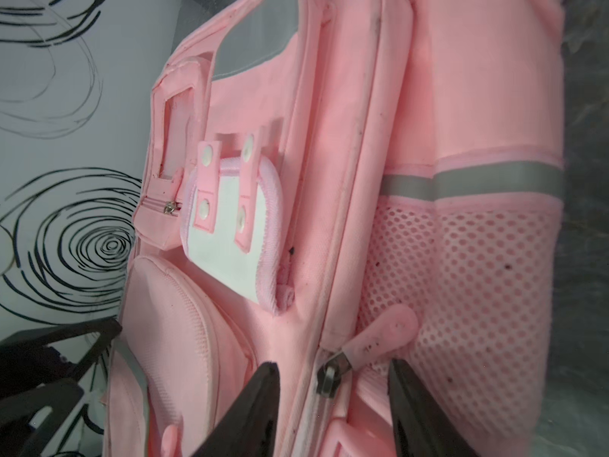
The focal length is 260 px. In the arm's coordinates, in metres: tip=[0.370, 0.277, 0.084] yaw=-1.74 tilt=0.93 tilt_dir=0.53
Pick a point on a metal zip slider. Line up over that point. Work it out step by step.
Metal zip slider: at (328, 375)
Where the gripper would land: (338, 368)
Offset right in the image ≈ -0.004 m
Offset up in the image ≈ -0.003 m
Image right, in the arm's axes = (cos(yaw), sin(yaw)) = (cos(-1.74), sin(-1.74)) = (-0.168, -0.986)
Image up, in the arm's axes = (-sin(yaw), cos(yaw)) = (0.986, -0.168)
Move = offset right · image right + offset up · image up = -0.004 · (-0.168, -0.986) + (-0.003) · (0.986, -0.168) = (-0.002, 0.004) m
Target = tip + move = (0.370, 0.277) + (-0.002, 0.004) = (0.368, 0.281) m
Distance to move = √((-0.002)² + 0.004²) = 0.004 m
Lined up to begin with (within 0.02 m)? 0.004 < 0.02, so yes
